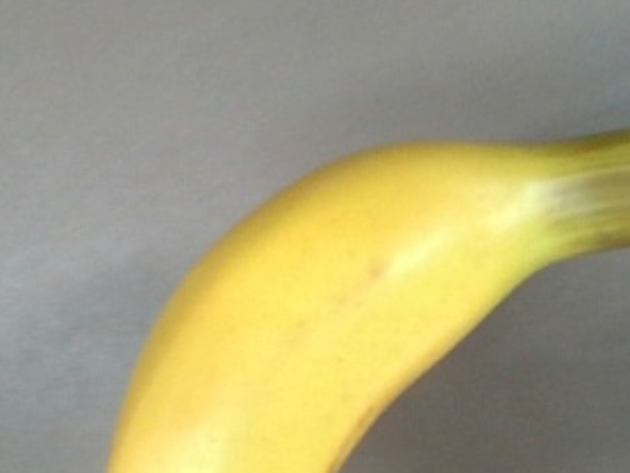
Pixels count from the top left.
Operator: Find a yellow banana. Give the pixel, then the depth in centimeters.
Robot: (285, 383), 12.1cm
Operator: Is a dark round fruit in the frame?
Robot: nope
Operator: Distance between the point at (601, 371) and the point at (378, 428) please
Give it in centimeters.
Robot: 6.5
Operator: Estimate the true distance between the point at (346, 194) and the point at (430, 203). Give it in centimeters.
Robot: 1.2
